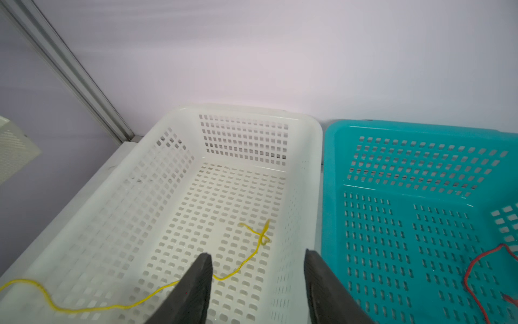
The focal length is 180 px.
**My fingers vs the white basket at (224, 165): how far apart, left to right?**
Left by 5.9 centimeters.

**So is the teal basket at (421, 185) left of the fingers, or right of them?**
Right.

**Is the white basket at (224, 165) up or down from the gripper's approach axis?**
Down.

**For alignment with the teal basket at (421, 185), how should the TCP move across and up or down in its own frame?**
Right by 25.5 centimeters, down by 7.3 centimeters.

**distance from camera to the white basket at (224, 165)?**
36.1 centimeters.

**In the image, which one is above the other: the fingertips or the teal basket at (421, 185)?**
The teal basket at (421, 185).

